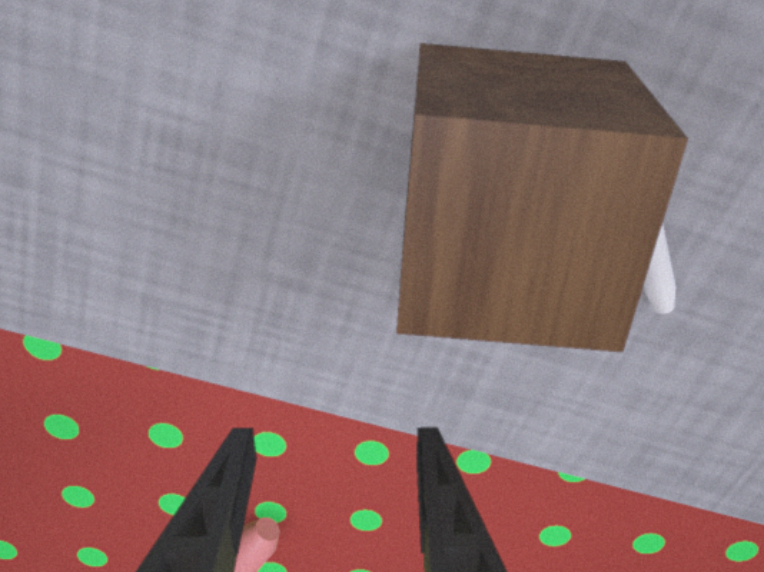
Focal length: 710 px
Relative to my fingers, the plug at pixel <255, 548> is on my left.
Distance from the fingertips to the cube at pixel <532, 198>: 0.070m.
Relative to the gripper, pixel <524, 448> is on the right.
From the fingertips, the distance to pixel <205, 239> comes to 0.078m.
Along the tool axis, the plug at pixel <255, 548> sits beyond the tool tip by 0.051m.
